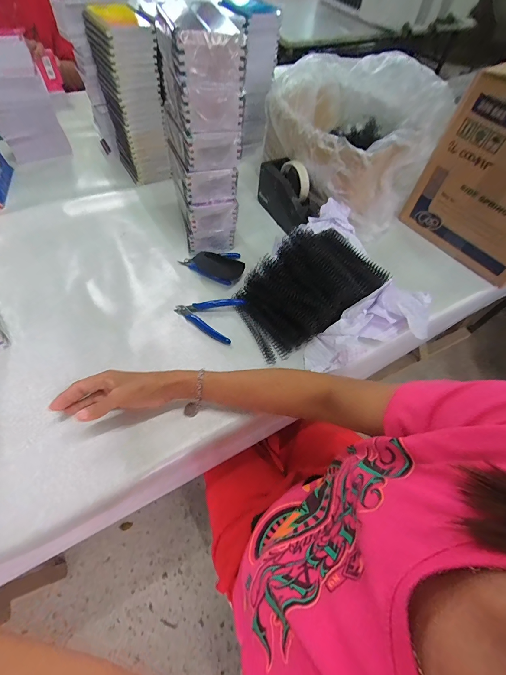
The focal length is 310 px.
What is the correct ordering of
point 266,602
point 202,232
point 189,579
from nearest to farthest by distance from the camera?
point 266,602, point 202,232, point 189,579

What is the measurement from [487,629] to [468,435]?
117 mm

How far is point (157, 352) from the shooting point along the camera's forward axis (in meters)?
0.522

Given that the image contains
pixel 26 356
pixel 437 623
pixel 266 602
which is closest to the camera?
pixel 437 623

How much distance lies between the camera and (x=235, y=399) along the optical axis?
426mm

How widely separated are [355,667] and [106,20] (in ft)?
3.033

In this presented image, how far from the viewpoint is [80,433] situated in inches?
16.96

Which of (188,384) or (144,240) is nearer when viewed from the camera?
(188,384)

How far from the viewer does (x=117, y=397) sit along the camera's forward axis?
409 millimetres

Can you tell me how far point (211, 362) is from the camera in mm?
519

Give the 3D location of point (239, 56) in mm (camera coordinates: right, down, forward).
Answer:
(-18, -364, 398)

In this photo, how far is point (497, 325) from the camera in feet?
4.863

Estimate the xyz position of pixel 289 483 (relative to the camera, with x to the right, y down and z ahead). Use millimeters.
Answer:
(69, 279, 588)

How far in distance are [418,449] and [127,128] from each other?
2.503 feet

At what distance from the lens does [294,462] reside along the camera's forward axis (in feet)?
1.968

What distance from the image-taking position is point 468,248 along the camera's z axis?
631 mm

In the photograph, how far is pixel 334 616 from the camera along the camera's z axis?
202 mm

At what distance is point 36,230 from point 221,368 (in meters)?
0.504

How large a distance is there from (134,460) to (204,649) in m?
0.846

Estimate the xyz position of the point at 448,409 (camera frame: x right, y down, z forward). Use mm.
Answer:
(163, 60, 256)

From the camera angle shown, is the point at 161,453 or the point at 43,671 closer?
the point at 43,671

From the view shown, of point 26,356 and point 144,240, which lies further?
point 144,240

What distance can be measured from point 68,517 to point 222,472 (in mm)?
276
